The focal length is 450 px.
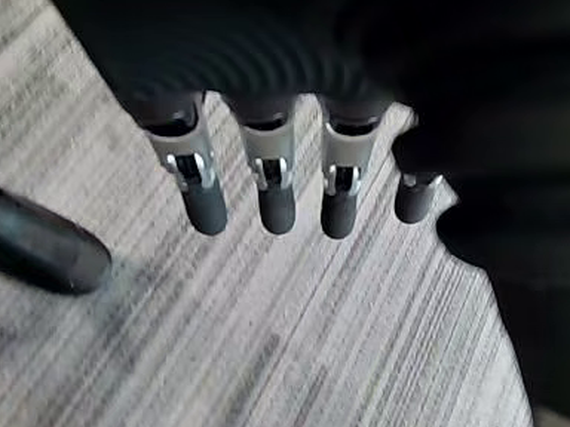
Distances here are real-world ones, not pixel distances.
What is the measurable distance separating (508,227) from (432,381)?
1.696 feet

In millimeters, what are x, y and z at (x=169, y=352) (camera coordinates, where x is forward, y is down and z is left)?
(439, 139, 115)

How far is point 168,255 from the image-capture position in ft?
1.542

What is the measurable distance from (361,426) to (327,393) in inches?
2.14

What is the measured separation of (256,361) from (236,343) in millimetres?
28

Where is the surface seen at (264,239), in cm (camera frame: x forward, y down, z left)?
(50.9, 3.0, 2.2)

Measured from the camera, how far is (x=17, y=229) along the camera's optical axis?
42.4 centimetres

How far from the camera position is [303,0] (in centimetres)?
6.8

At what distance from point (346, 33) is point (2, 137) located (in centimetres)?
47.8

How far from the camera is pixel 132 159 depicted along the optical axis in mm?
489

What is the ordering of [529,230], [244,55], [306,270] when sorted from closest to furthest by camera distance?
[529,230] → [244,55] → [306,270]

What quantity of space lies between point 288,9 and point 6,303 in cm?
44.2

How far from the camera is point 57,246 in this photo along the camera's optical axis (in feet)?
1.415

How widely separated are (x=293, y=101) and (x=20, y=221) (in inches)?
15.40

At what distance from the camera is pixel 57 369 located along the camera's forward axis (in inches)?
16.02

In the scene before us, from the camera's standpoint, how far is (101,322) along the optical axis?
1.413 ft

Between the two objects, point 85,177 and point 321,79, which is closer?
point 321,79

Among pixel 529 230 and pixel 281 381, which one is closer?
pixel 529 230

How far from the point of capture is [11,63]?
482 mm

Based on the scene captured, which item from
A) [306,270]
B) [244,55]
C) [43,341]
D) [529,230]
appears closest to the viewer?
[529,230]

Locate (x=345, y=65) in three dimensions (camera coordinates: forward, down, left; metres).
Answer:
(0.075, -0.023, -0.010)

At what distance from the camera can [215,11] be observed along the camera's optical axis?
7.4 centimetres

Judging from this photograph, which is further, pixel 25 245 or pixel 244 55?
pixel 25 245
